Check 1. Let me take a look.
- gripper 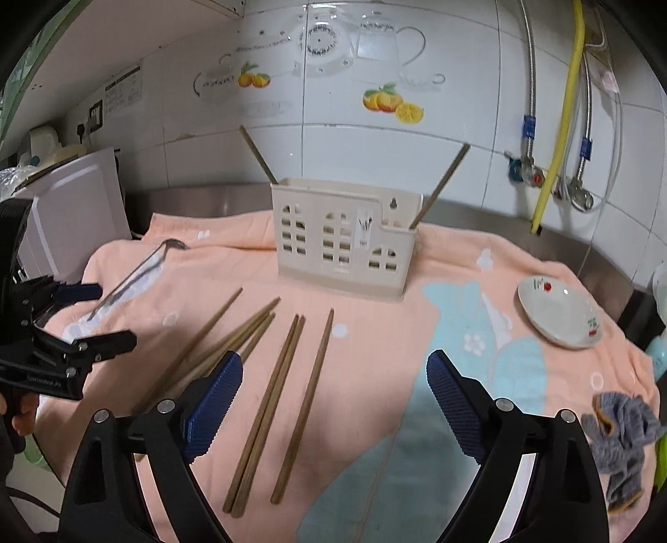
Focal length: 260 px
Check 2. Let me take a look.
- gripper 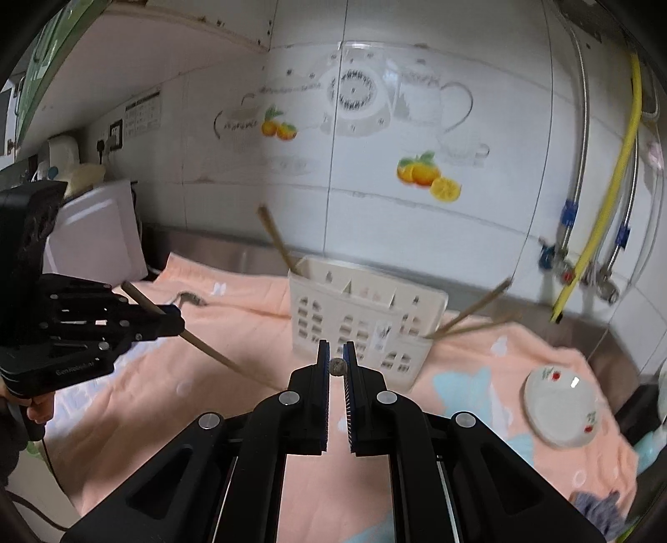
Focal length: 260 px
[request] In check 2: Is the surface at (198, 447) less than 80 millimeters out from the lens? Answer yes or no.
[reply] Yes
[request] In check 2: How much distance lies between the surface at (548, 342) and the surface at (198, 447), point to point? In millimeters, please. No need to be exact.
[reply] 540
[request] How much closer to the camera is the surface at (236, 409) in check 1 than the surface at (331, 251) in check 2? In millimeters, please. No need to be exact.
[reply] 227
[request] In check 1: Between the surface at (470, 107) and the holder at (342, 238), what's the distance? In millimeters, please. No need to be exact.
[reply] 316
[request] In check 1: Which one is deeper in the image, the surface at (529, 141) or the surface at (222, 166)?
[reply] surface at (222, 166)
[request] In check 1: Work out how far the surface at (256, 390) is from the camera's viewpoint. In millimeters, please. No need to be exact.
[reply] 228
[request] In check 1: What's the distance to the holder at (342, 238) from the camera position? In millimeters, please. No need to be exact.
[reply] 317
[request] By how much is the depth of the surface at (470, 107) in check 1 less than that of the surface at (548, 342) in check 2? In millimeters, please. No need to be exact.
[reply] 48
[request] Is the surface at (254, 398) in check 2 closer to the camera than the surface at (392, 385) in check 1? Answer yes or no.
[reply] No
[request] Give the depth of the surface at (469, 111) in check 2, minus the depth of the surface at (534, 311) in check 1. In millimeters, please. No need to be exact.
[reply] -57
